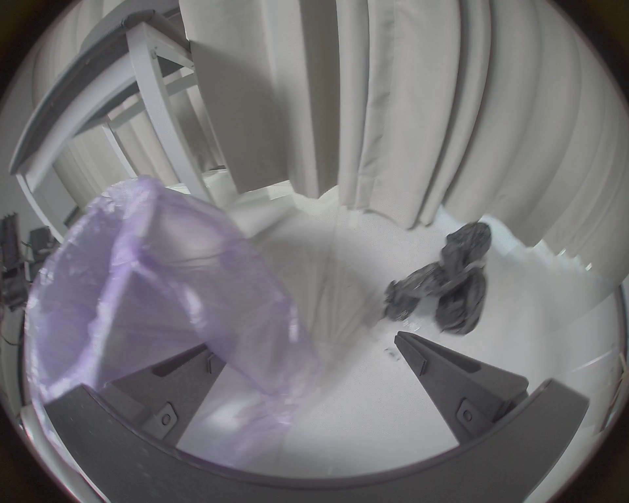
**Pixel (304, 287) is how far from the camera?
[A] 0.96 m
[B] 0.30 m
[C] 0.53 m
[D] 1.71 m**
[B]

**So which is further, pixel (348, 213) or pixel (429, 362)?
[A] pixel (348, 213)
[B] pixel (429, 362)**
[A]

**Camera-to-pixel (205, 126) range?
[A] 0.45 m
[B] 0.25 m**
[A]

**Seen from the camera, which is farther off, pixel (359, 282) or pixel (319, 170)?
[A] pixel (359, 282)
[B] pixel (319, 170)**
[B]

